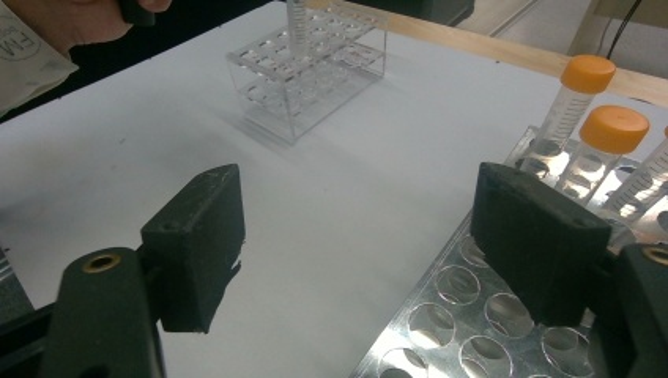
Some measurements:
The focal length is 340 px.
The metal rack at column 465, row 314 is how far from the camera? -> Approximately 14.5 cm
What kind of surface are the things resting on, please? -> A white tabletop
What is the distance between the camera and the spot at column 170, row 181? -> Approximately 31.8 cm
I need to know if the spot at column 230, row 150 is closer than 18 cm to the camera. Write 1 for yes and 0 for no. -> 0
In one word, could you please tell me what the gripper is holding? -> Nothing
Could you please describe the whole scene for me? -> Two dark gripper fingers are open in the foreground, above a white surface. At the right, tubes with orange caps stand in a shiny metallic rack with round holes, and a clear rack with a tube in it stands farther back. Part of a person's hand can be seen at the top left, near a black object.
